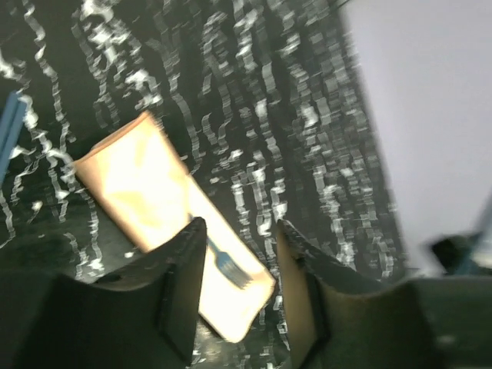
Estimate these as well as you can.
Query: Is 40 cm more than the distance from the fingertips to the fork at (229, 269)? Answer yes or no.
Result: Yes.
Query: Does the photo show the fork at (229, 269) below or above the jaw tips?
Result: Below.
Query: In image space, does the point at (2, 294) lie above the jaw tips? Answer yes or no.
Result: No.
